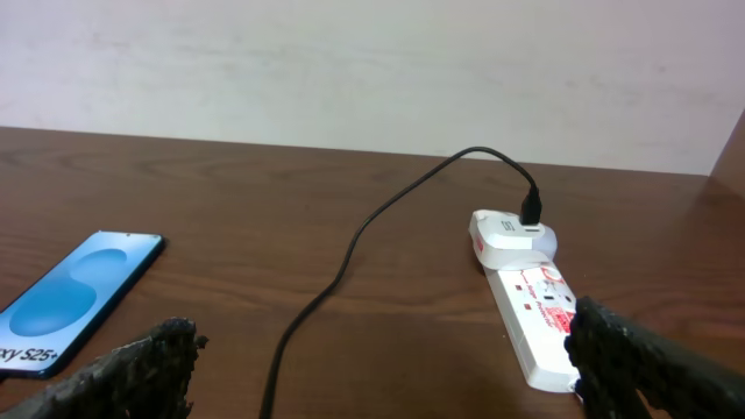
With the gripper as reference, the phone near (52,318) sits to the left.
Projected onto the approach axis, the distance from the fingertips to the phone near (52,318) comes to 150 mm.
